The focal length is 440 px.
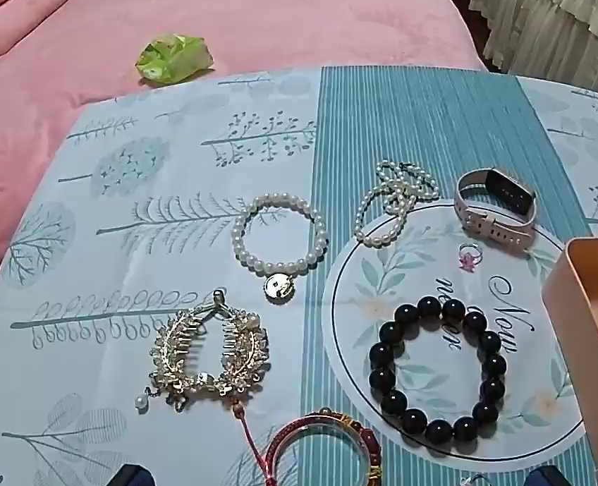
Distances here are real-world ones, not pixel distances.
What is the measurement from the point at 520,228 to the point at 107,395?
1.017 feet

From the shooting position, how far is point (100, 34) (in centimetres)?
107.9

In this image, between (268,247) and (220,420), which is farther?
(268,247)

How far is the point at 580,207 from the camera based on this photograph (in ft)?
1.057

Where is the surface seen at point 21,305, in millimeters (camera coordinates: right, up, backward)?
(-235, -38, -312)

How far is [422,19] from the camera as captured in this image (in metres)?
0.866

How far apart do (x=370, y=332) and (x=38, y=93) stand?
1.026m

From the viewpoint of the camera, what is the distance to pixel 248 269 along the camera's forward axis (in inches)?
11.98

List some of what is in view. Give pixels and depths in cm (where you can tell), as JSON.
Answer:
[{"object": "pink bed", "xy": [231, 16], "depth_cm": 96.6}, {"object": "black bead bracelet", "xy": [437, 370]}]

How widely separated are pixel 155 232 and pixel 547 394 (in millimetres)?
309

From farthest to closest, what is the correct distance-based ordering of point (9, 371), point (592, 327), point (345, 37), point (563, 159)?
point (345, 37) → point (563, 159) → point (9, 371) → point (592, 327)

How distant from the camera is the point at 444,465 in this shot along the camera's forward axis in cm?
20.6

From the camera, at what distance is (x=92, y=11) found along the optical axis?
4.318 ft

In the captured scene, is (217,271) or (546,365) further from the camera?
(217,271)

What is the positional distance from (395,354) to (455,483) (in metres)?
0.086

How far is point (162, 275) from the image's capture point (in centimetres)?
31.0

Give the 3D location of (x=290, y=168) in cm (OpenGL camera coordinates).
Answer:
(-0.7, 6.4, -36.8)

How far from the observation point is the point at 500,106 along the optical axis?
0.419 metres
